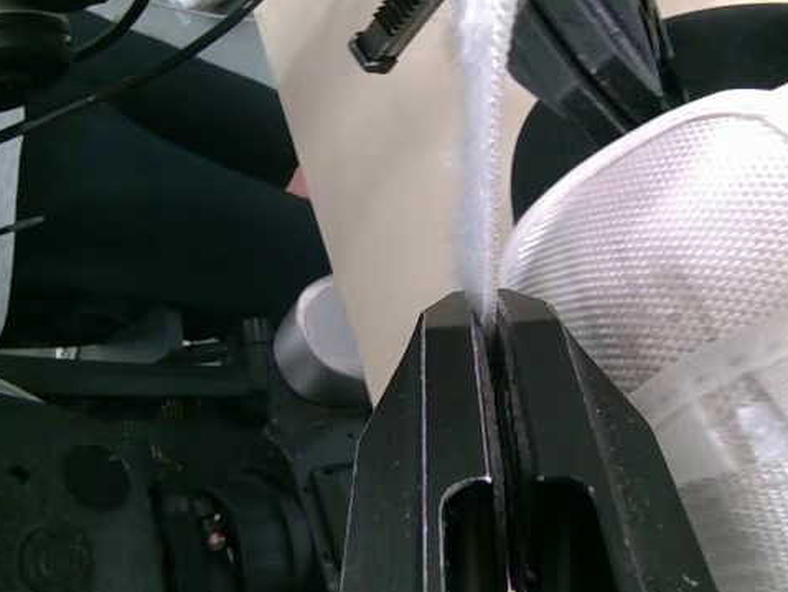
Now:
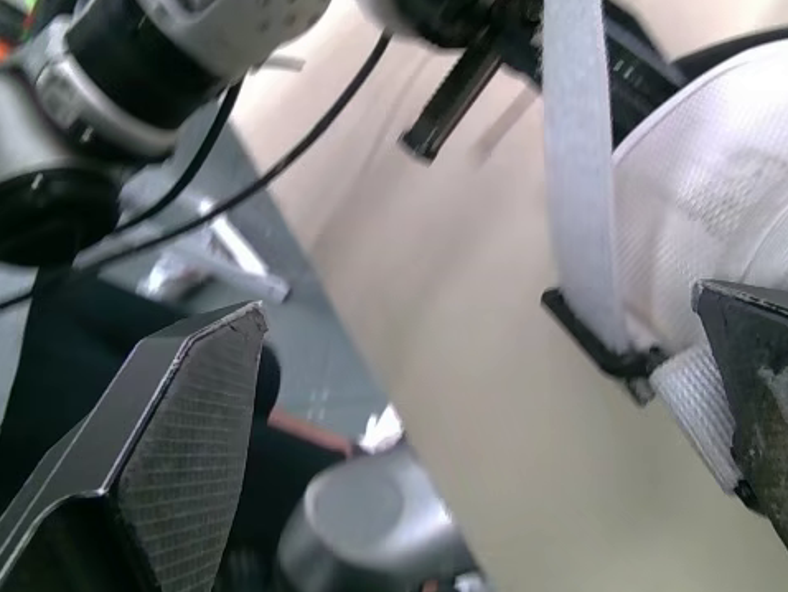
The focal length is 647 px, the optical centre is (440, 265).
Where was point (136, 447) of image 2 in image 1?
on the gripper
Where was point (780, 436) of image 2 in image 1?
on the gripper
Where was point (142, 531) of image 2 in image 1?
on the gripper
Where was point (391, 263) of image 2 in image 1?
[350, 154]
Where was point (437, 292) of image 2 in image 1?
[387, 208]
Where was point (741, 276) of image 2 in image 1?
hidden
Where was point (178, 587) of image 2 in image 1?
on the gripper
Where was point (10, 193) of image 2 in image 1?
out of view
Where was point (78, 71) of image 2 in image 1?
out of view
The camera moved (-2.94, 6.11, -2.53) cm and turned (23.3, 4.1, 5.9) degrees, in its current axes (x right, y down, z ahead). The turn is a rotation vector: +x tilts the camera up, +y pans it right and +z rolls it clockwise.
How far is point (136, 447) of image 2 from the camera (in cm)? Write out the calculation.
In image 1: it moves with the camera, so can't triangulate
Depth ≈ 6.3 cm
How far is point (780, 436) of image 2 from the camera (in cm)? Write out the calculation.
In image 1: it moves with the camera, so can't triangulate
Depth ≈ 7.7 cm
